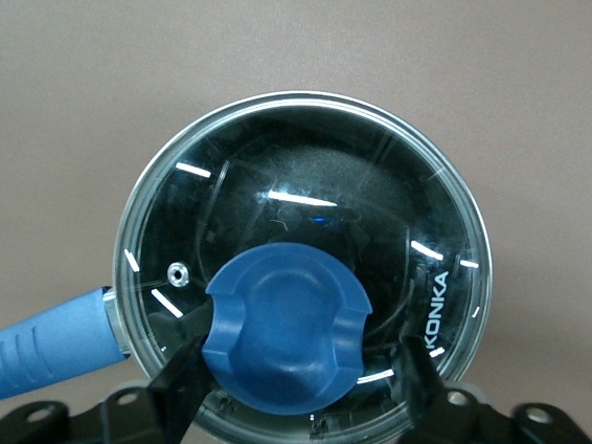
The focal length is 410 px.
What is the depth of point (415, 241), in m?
0.185
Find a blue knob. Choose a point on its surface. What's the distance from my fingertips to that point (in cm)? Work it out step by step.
Where the fingertips would meet: at (307, 350), depth ≈ 16.4 cm
Blue knob: at (291, 308), depth ≈ 13.8 cm
Forward = object depth - fingertip depth = 13.8 - 16.4 = -2.6 cm
Right of the fingertips ≈ -0.4 cm
Down from the fingertips ≈ -2.4 cm
Straight-line distance = sqrt(forward^2 + right^2 + down^2) = sqrt((-2.6)^2 + (-0.4)^2 + (-2.4)^2) = 3.6 cm
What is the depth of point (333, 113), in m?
0.171
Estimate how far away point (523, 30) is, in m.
0.248
